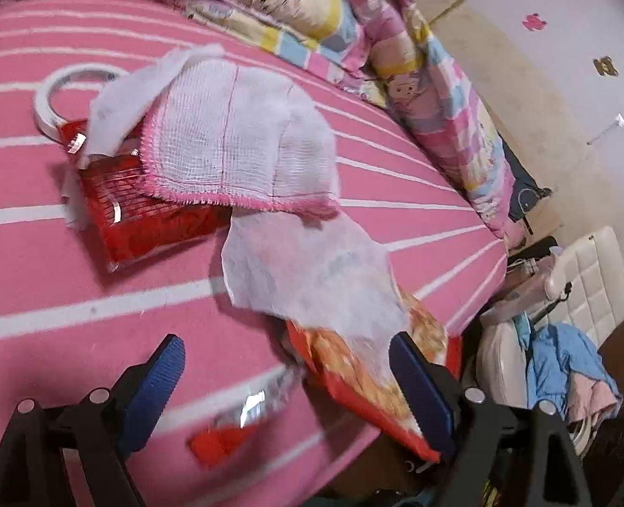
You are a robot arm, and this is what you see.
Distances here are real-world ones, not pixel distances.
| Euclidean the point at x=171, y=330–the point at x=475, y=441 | 5.8 in. |
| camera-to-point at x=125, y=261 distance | 4.6 in. |
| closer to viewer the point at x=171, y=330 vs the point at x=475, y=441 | The point at x=475, y=441. |
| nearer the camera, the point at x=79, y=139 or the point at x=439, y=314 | The point at x=79, y=139. |
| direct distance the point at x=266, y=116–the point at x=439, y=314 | 12.6 in. |
